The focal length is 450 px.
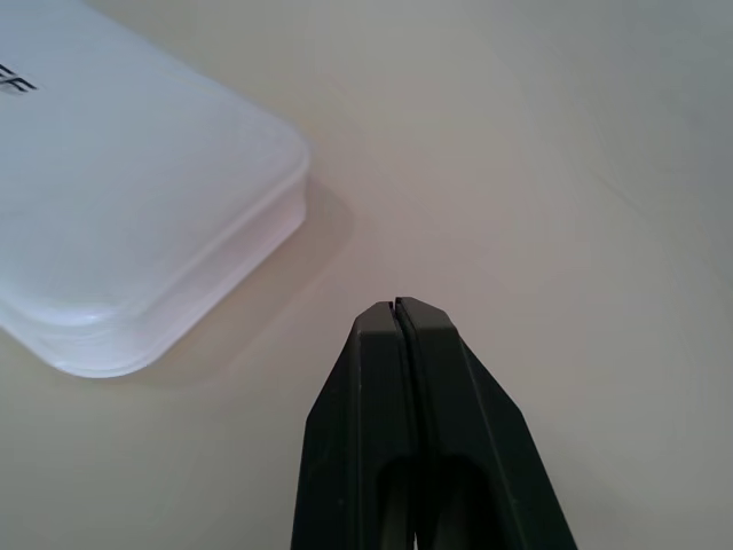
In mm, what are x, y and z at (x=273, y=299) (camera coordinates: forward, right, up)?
(141, -27, -8)

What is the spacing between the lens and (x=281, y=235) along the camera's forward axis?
151mm

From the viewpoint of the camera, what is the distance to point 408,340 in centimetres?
7.2

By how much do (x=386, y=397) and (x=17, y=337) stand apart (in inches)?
4.33

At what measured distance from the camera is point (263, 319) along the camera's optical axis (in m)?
0.136

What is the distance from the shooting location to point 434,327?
0.240 feet

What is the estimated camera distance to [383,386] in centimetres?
6.5

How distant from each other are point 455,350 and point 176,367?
3.34 inches

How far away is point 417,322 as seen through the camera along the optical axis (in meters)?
0.075

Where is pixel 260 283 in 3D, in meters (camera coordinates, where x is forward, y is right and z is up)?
(0.144, -0.032, -0.003)

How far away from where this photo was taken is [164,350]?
12.2 centimetres

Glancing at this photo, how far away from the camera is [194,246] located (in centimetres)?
11.3

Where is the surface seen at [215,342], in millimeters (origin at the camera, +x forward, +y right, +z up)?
(129, -41, -19)

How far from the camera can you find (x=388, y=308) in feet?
0.281
